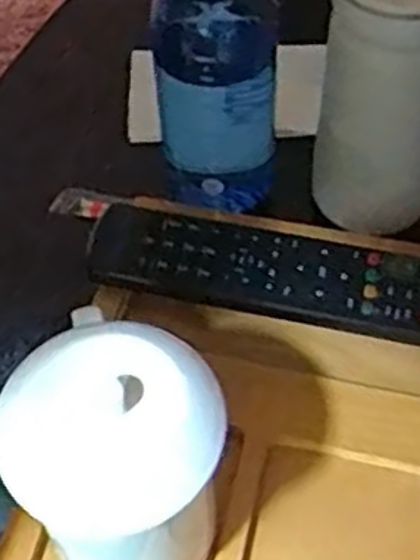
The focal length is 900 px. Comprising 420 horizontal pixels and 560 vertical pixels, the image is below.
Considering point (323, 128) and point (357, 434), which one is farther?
point (323, 128)

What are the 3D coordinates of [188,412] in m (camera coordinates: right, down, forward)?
(-0.008, 0.047, 0.327)

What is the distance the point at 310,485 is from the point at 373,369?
71 millimetres

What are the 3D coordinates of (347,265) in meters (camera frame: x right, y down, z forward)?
(0.071, -0.008, 0.468)

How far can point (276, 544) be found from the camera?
1.370ft

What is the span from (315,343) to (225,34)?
0.168 meters

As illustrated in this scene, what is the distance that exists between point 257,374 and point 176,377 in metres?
0.129

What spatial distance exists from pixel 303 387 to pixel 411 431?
55 mm

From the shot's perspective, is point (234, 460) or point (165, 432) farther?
point (234, 460)

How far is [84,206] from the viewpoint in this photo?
0.556m

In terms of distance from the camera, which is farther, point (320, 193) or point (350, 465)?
point (320, 193)

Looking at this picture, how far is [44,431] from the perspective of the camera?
1.076 feet

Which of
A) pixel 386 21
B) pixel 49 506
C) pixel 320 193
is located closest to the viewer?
pixel 49 506

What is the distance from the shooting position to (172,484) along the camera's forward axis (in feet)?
1.041

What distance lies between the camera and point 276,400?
0.445 m

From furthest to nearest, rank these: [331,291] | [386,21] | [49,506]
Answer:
[331,291]
[386,21]
[49,506]

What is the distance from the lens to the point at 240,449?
1.430 ft

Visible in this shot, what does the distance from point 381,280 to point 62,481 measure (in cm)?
21.4

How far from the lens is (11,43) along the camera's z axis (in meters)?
1.317

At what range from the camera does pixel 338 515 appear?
42.3 centimetres

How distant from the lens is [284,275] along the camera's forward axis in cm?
46.6

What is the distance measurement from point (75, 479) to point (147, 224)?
190 millimetres

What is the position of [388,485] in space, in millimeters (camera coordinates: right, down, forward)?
(82, 94, 426)
